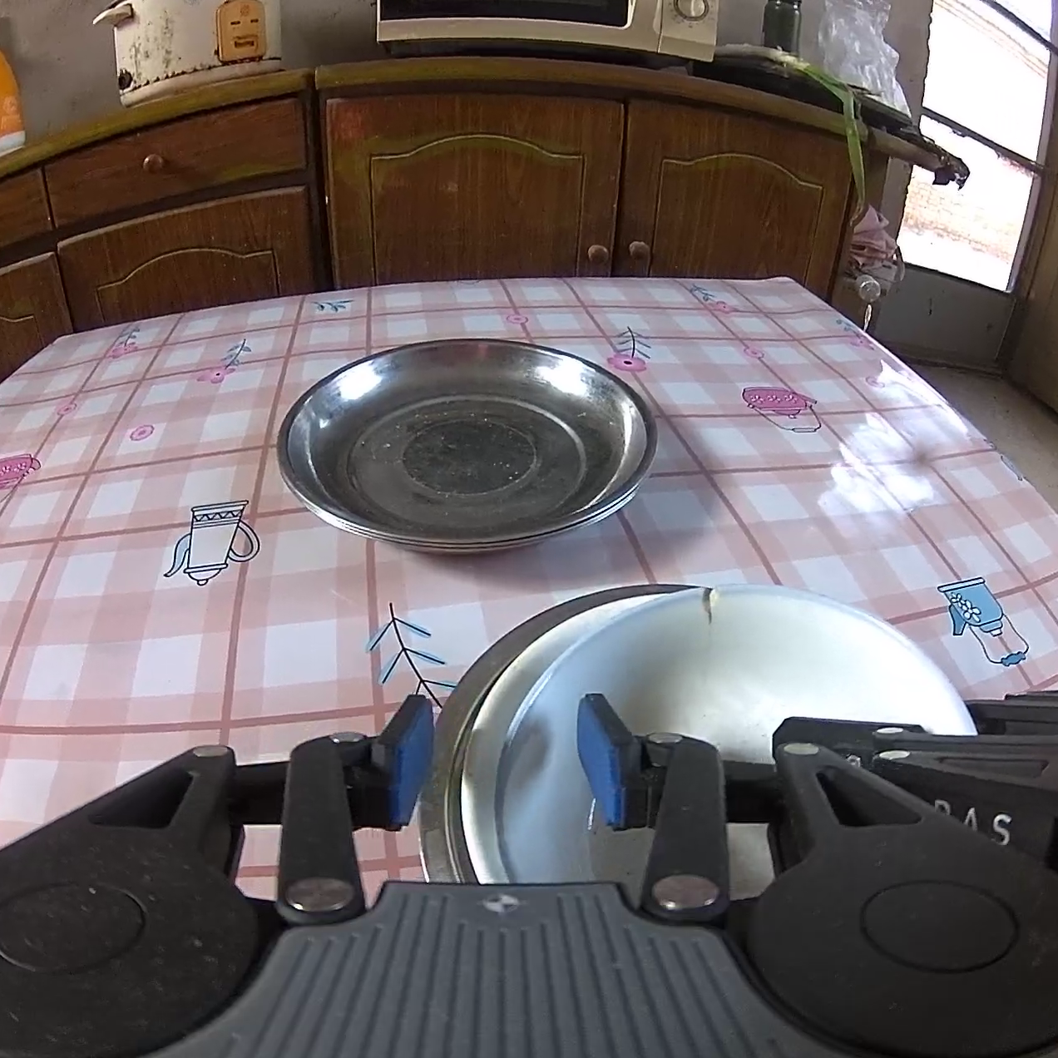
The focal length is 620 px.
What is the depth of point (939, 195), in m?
1.273
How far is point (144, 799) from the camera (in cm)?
7.4
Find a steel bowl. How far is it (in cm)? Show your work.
Position in the image: (465, 444)
Endpoints: (279, 446), (655, 446)
Size in the image = 655 - 279 = 376 px
Real size ~ 20.3 cm
Distance from the camera = focal length * real size / size in the image = 620 * 20.3 / 376 = 33.5 cm
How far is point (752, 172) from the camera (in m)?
0.667
